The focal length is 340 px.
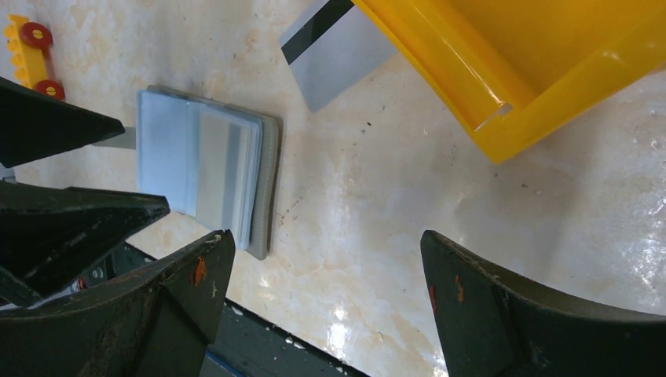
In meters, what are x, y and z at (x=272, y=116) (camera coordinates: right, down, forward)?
(-0.041, -0.050, 0.228)

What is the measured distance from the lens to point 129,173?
35.4 centimetres

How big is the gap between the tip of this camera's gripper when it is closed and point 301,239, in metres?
0.087

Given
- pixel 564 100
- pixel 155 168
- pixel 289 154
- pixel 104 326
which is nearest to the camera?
pixel 104 326

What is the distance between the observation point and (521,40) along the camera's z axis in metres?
0.140

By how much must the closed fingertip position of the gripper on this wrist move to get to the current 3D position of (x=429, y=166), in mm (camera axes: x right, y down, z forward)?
(53, -33, 26)

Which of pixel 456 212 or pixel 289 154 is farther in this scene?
pixel 289 154

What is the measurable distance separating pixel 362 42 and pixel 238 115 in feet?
0.324

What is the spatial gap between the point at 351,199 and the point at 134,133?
0.244 meters

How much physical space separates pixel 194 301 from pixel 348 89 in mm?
136

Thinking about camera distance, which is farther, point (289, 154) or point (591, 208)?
point (289, 154)

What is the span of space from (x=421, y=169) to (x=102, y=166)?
37.6 centimetres

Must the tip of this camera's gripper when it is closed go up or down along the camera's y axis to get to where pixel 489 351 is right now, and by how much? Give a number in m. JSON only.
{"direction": "down", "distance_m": 0.020}

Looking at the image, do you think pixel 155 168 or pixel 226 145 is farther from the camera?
pixel 155 168

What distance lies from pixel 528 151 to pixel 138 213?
8.43 inches

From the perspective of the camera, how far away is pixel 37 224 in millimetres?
164

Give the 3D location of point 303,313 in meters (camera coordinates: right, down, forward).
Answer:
(-0.021, 0.089, 0.245)

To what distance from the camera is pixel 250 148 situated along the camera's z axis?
22.6 cm

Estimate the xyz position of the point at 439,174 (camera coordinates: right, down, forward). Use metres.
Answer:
(0.054, -0.008, 0.172)

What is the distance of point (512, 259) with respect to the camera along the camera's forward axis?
16.0 cm

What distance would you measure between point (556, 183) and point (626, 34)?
0.090 m

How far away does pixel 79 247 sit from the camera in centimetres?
18.8

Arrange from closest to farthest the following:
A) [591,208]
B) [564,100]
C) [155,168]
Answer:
[564,100] < [591,208] < [155,168]

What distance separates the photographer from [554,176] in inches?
5.68

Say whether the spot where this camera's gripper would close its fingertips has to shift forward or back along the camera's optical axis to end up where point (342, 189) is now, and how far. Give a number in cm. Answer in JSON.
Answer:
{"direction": "forward", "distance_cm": 5.8}

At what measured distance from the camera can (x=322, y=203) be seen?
217 mm

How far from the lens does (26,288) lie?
0.171 m
